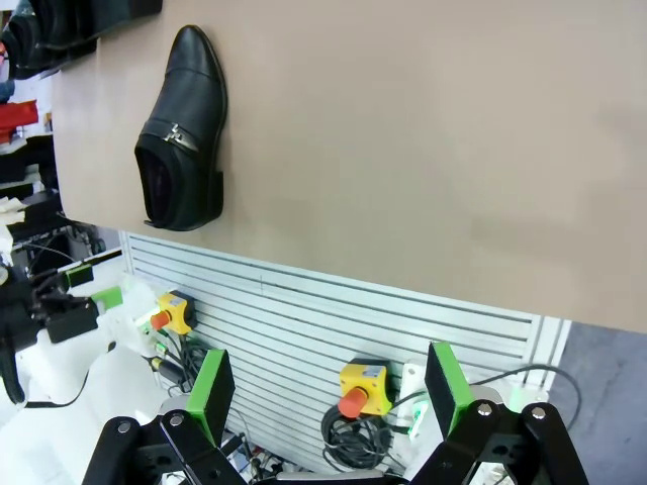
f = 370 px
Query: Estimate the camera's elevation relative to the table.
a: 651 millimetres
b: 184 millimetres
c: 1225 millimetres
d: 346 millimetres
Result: d
